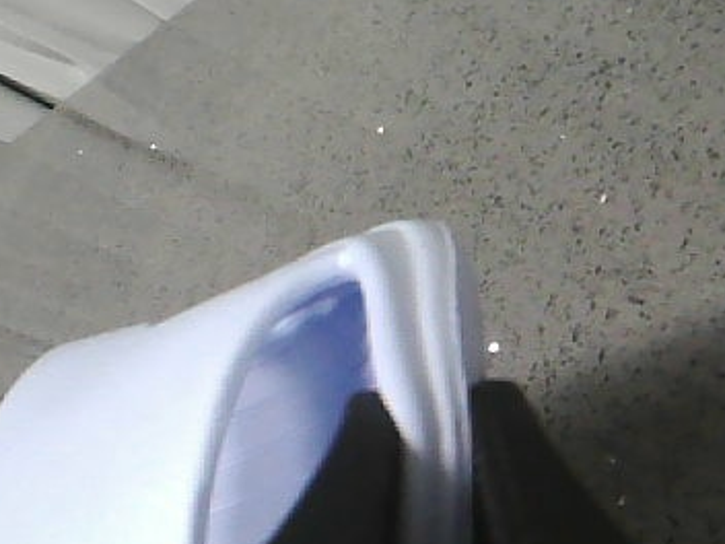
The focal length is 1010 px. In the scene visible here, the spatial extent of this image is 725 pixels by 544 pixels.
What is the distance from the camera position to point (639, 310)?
11.70 inches

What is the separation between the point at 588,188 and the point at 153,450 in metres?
0.220

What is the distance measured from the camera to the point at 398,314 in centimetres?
11.7

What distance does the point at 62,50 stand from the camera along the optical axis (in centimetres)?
88.3

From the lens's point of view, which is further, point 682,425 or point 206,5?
point 206,5

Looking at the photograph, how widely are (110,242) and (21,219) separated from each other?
245mm

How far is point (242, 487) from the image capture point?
160 millimetres

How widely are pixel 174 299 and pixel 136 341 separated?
0.406 metres

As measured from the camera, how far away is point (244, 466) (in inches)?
6.35

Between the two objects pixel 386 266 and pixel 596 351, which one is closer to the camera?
pixel 386 266

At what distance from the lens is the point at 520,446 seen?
0.098 meters

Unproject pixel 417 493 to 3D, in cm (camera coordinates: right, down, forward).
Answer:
(0.5, 2.0, 9.3)

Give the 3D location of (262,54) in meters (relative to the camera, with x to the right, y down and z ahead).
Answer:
(-0.062, -0.136, 0.626)

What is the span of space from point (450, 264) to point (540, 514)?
45 millimetres

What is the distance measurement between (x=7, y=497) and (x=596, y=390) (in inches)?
7.11

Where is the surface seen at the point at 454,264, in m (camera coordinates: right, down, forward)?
(0.011, -0.001, 0.125)

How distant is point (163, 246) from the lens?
62.4cm

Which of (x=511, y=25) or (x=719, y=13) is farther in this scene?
(x=511, y=25)

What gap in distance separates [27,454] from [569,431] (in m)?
0.175

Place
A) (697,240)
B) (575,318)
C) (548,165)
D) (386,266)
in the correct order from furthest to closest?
(548,165) > (575,318) > (697,240) > (386,266)

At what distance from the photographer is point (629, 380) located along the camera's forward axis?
11.40 inches

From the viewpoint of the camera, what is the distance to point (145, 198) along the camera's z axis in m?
0.687

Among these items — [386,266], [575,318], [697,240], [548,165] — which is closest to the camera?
[386,266]
